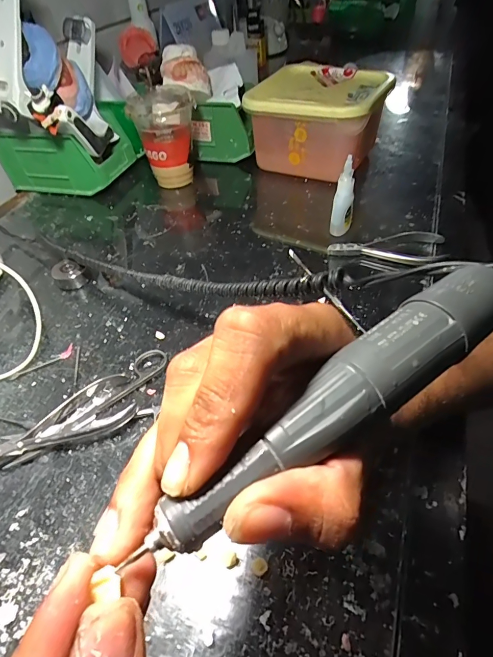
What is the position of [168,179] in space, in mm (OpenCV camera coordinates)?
(-116, -220, 557)

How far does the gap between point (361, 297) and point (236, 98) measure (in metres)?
0.394

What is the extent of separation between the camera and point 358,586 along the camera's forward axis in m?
0.212

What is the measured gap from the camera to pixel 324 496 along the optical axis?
10.1 centimetres

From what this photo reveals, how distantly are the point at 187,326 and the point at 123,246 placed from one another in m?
0.165

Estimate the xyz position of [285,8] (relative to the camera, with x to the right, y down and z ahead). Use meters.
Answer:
(0.139, -1.140, 1.343)

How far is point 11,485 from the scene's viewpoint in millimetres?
268

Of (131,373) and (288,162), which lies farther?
(288,162)

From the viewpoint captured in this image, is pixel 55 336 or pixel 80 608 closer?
pixel 80 608

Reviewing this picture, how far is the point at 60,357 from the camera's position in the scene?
34.7 centimetres

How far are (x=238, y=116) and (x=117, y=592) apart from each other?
60.1cm

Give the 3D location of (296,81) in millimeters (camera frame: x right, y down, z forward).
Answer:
(72, -358, 547)

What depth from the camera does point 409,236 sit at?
1.359 ft

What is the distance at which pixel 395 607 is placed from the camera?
0.206m

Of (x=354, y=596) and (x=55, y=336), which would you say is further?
(x=55, y=336)

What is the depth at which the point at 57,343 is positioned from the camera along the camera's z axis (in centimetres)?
36.0

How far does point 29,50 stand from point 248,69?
0.471m

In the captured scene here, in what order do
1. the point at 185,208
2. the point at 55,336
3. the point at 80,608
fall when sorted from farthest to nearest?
the point at 185,208 > the point at 55,336 > the point at 80,608

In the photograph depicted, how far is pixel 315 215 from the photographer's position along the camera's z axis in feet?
1.582

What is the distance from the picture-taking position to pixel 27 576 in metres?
0.226

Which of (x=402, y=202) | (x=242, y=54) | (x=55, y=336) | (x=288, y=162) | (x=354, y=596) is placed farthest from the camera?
(x=242, y=54)

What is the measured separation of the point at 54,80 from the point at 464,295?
55.4cm

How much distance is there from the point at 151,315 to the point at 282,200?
257mm
